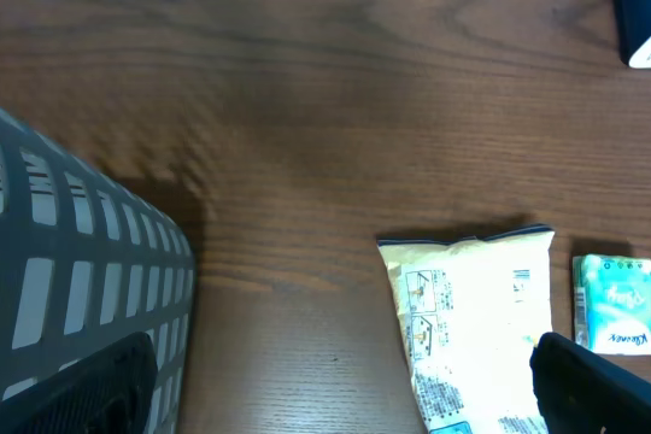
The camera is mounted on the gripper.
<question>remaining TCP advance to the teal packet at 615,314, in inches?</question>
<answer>6.3 inches</answer>
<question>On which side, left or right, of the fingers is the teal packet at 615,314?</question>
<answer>right</answer>
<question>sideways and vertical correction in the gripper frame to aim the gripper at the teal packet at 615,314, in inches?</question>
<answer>8.2 inches right; 4.8 inches down</answer>
